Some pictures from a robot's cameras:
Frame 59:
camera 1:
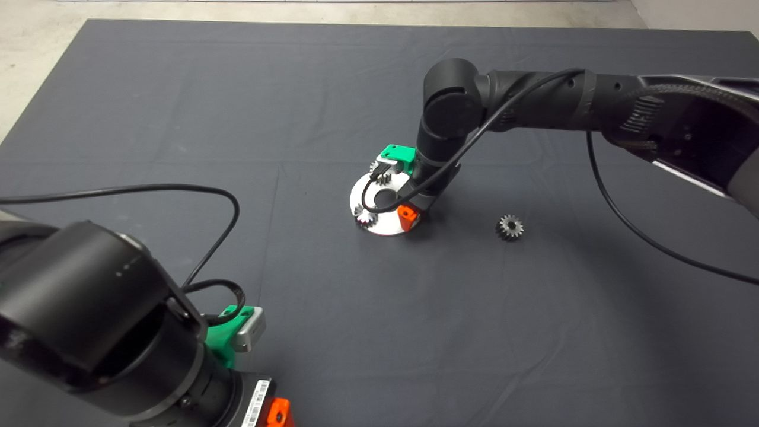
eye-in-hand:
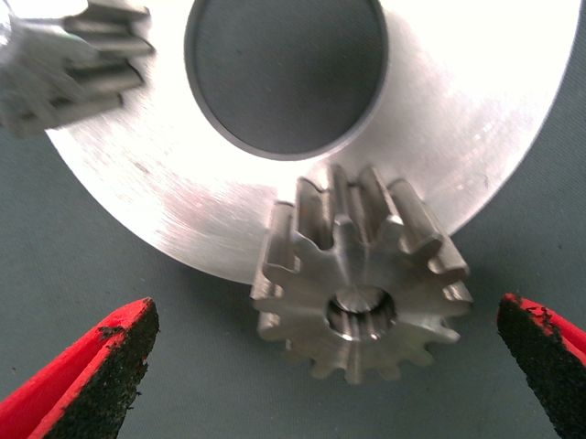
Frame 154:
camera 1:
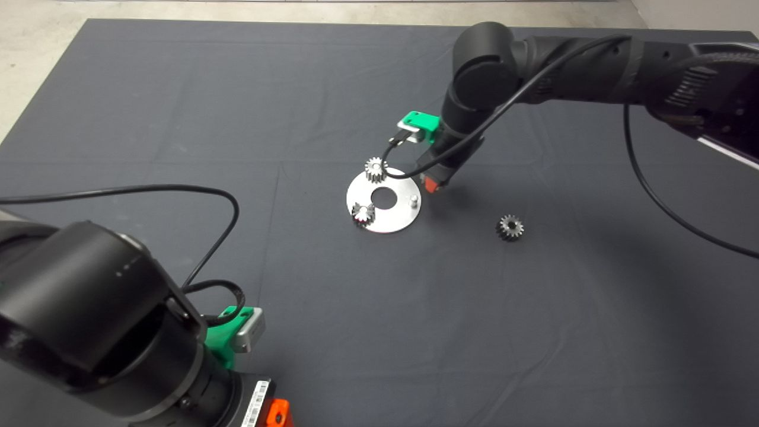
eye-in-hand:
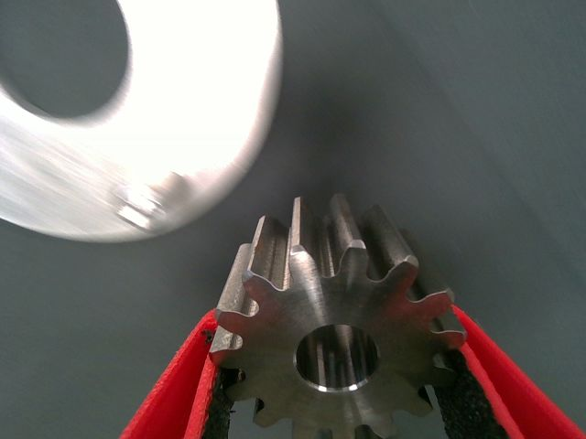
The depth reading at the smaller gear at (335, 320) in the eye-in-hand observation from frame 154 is 7 cm.
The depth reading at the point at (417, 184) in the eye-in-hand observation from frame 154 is 14 cm.
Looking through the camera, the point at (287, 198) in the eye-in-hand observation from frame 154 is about 14 cm away.
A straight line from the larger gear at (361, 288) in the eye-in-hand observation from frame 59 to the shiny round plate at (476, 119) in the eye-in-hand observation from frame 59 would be 5 cm long.
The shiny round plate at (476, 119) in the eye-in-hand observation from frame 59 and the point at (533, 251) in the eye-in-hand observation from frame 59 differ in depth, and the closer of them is the shiny round plate at (476, 119) in the eye-in-hand observation from frame 59.
